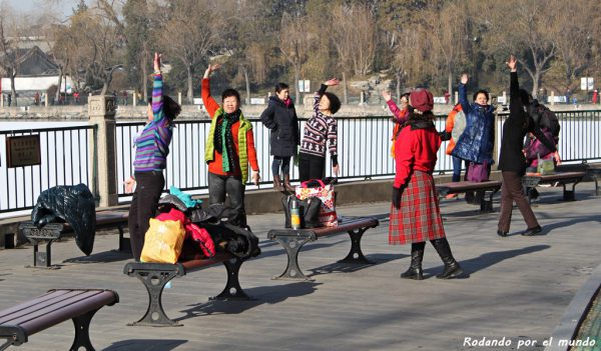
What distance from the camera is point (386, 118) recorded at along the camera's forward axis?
20906 mm

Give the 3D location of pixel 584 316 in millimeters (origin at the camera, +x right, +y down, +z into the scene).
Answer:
(2093, 1041, 8586)

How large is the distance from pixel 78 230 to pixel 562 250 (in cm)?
519

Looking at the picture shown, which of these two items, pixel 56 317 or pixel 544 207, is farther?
pixel 544 207

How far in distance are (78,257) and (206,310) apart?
11.9 ft

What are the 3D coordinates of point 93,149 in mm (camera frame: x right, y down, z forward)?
(-2747, -346, 15469)

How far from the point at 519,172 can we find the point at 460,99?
351cm

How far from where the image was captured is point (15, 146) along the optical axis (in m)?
13.5

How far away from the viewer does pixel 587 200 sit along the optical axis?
1873cm

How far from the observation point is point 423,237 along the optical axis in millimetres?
10398

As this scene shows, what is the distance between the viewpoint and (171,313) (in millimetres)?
9109

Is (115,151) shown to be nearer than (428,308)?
No

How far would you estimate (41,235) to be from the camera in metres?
11.7

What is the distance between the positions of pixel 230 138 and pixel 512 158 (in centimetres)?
369

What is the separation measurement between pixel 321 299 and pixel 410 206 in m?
1.31

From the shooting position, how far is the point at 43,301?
23.8ft

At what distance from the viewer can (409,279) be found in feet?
35.2

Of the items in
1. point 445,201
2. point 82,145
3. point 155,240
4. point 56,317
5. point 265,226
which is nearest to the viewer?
point 56,317

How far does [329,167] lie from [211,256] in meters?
19.6

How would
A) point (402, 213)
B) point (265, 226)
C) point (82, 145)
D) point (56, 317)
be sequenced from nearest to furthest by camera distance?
point (56, 317), point (402, 213), point (265, 226), point (82, 145)

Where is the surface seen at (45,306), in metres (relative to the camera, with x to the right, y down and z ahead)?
(-1.55, 0.80, 7.07)

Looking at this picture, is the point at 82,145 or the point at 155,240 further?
the point at 82,145

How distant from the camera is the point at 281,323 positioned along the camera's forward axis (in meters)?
8.67
